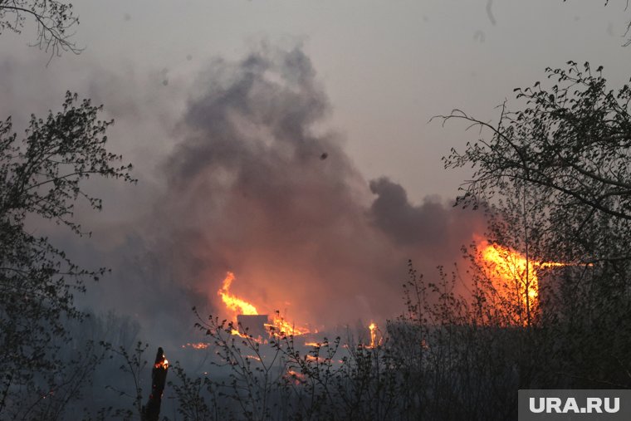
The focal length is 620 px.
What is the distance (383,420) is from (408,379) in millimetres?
1334

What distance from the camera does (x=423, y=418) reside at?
13.8 meters

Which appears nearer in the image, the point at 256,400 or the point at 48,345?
the point at 256,400

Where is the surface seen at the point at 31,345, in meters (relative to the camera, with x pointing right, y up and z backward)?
(-6.83, -3.24, -14.99)

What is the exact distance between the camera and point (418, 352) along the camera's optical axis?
13.3 metres

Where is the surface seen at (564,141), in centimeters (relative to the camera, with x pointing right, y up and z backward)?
(385, 107, -962)

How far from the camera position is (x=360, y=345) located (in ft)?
39.6

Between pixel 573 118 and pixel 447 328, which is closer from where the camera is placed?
pixel 573 118

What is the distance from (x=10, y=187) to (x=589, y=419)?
13.7 m

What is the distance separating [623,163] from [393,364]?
19.2 feet

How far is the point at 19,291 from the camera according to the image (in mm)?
14469

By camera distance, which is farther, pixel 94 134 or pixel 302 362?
pixel 94 134

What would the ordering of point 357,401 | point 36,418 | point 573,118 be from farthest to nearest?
point 36,418 → point 357,401 → point 573,118

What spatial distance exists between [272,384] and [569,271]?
7.98 m

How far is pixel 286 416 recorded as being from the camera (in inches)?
500

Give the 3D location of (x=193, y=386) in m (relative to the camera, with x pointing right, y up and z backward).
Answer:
(-2.40, -3.45, -12.19)

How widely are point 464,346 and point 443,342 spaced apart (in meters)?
0.52

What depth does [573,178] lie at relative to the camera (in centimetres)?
991

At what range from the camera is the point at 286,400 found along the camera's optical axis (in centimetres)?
1136

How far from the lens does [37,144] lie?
14.7 m

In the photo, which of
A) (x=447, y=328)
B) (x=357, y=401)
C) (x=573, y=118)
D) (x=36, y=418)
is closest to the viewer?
(x=573, y=118)

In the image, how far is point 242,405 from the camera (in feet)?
37.1

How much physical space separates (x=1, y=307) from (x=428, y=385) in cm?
1010
